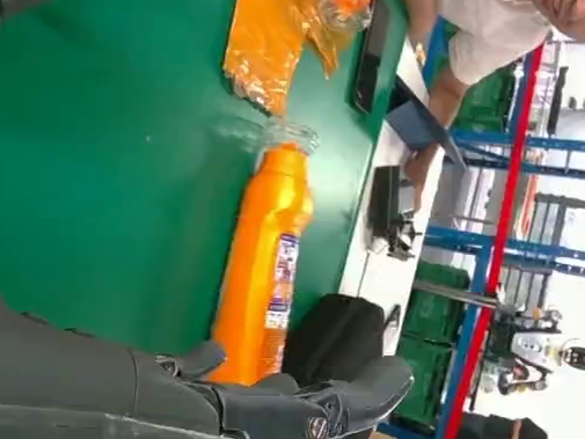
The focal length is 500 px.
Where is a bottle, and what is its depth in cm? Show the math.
Location: (277, 202)
Edge pixels: (231, 248), (296, 262)
Apparent size = sqrt((296 - 231)^2 + (262 - 248)^2) = 66 px
Real size: about 6.9 cm
Distance = focal length * real size / apparent size = 500 * 6.9 / 66 = 52.3 cm
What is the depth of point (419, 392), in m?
2.630
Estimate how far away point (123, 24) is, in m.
0.369
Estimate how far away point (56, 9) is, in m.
0.321
